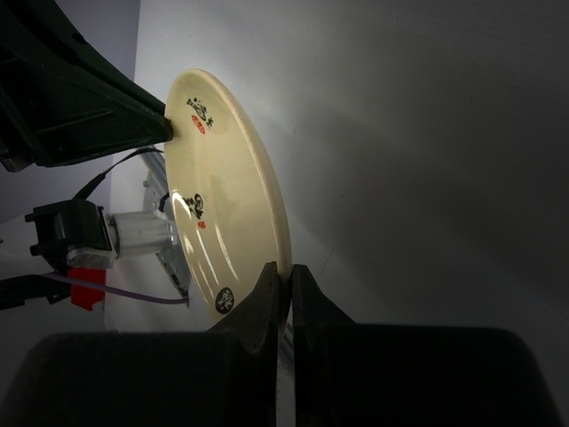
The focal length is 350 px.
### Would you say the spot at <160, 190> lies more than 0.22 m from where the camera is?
yep

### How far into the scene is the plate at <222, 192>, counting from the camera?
0.21 m

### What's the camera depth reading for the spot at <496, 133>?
0.18 m

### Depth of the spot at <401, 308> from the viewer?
0.24 m

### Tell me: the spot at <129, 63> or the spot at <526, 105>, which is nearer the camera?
the spot at <526, 105>

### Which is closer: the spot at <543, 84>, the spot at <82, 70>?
the spot at <543, 84>

